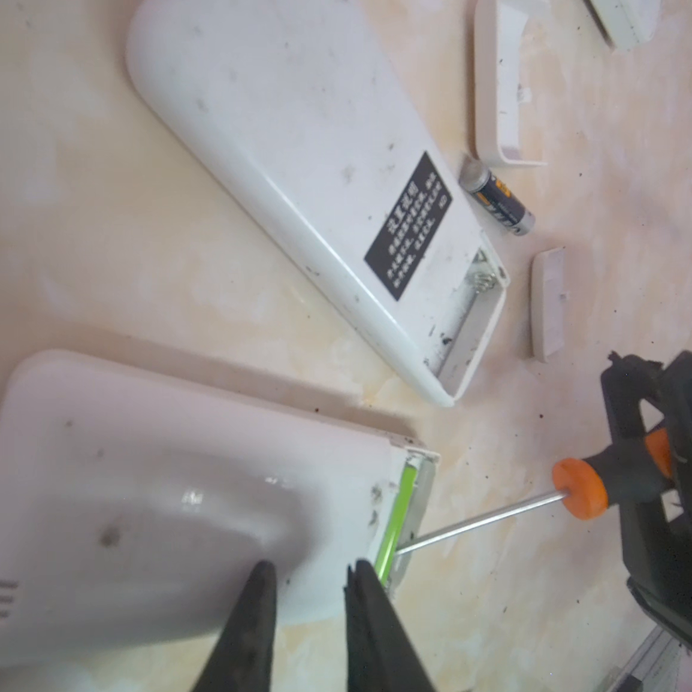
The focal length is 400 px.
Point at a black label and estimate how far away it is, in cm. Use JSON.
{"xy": [409, 224], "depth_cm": 11.1}
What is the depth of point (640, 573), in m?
0.152
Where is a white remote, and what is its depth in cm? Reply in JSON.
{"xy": [310, 151], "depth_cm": 9.1}
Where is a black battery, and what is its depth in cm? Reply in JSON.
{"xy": [496, 201], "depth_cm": 15.3}
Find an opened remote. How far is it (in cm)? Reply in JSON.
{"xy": [135, 493], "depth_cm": 7.8}
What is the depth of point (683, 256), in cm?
33.2
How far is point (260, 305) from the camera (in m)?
0.108
